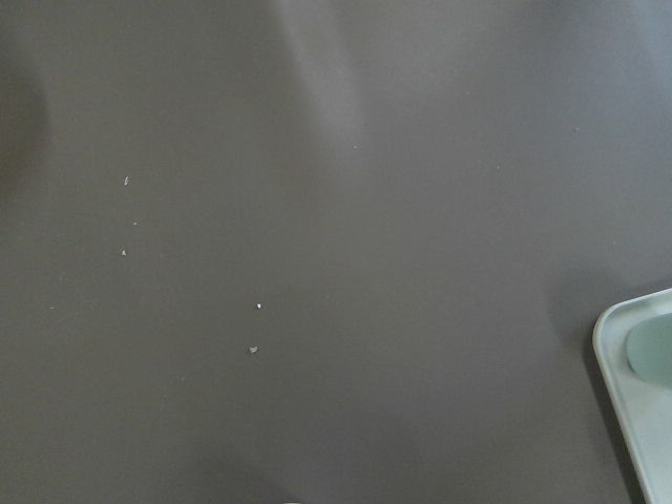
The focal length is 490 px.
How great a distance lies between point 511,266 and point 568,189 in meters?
0.09

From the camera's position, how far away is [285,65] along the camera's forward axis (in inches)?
16.74

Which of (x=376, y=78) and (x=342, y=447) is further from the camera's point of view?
(x=376, y=78)

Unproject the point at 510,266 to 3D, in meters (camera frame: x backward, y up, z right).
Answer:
(-0.414, -0.010, 0.147)

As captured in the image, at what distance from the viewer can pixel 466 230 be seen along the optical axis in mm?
415

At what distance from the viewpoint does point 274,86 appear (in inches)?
16.57

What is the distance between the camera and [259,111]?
416mm

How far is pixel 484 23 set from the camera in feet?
1.48

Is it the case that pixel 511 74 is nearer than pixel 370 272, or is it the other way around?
pixel 370 272

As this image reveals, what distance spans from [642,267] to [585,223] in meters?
0.06

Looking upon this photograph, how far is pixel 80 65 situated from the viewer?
0.41 m

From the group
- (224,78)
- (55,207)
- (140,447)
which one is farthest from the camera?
(224,78)

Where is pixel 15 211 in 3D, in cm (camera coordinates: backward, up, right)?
(-38.4, 3.4, -25.3)

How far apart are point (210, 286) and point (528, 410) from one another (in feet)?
0.90

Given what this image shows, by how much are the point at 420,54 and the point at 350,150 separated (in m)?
0.11

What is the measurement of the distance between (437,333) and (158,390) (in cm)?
22.3

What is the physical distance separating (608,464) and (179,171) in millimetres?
422

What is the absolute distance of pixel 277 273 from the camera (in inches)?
15.53

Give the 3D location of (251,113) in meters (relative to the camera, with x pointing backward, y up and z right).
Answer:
(-0.415, 0.120, -0.072)

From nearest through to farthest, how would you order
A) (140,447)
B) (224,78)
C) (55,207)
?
(140,447) < (55,207) < (224,78)

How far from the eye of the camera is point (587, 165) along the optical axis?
436mm

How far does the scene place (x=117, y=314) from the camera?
378 millimetres
